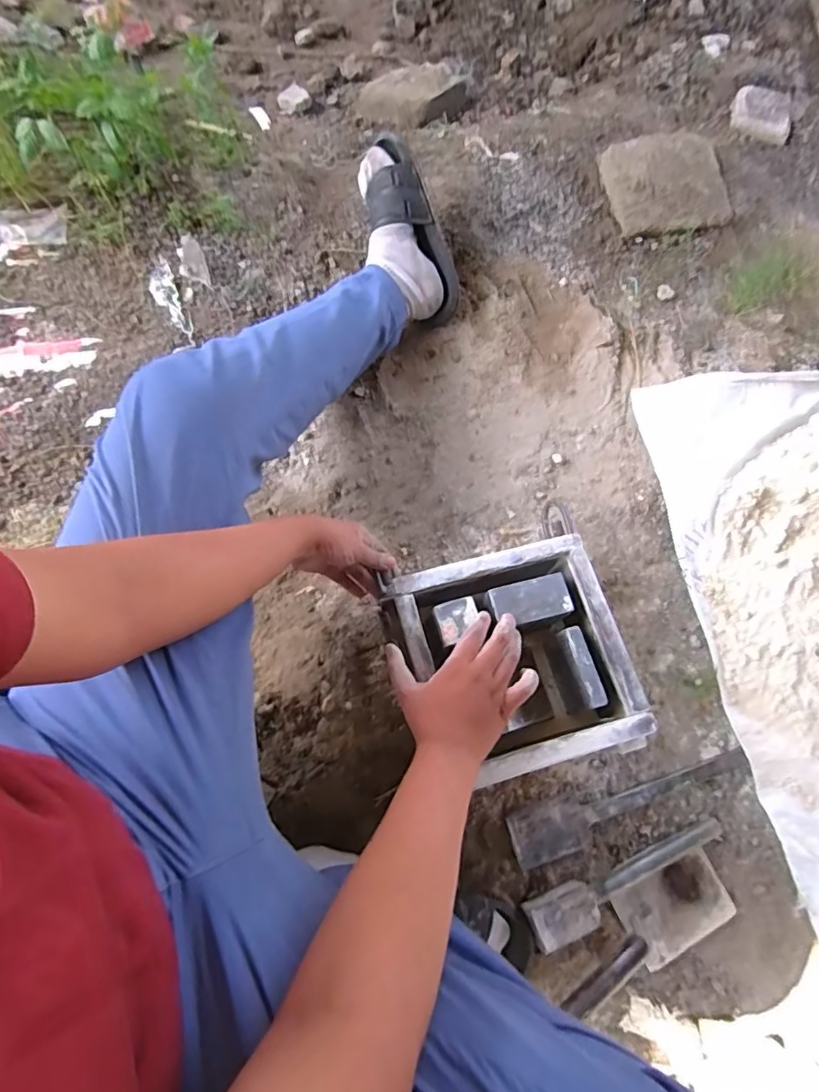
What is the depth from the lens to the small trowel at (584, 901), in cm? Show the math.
Opposite edges: (530, 924), (721, 833)
Real size across the view ≈ 24.4 cm
Apparent size = √((721 − 530)² + (924 − 833)²) = 212 px
Focal length ≈ 530 px
Distance from the camera = focal length × real size ÷ apparent size = 530 × 24.4 ÷ 212 = 61.0 cm
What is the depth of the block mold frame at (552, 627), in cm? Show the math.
Opposite edges: (546, 506), (647, 745)
Real size across the view ≈ 31.5 cm
Apparent size = √((647 − 546)² + (745 − 506)²) = 259 px
Distance from the camera = focal length × real size ÷ apparent size = 530 × 31.5 ÷ 259 = 64.5 cm
